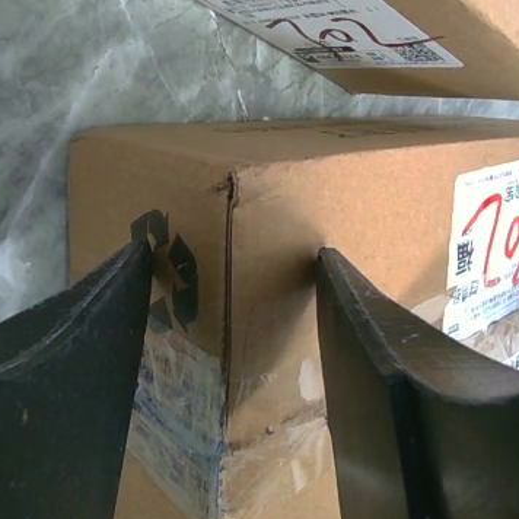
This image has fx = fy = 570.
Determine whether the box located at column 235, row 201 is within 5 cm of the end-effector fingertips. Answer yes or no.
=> yes
